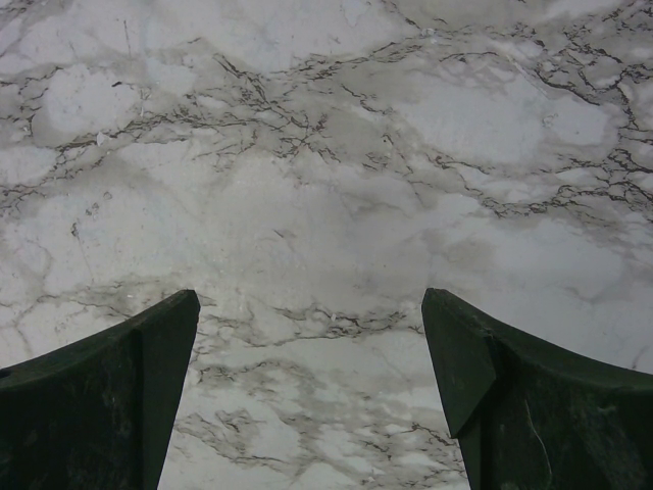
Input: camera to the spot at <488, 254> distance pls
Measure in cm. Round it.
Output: about 23 cm
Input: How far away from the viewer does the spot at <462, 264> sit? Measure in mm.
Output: about 238 mm
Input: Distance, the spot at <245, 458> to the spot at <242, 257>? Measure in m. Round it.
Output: about 0.14 m
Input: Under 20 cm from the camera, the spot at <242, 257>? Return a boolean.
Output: false
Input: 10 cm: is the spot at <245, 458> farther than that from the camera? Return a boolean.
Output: true
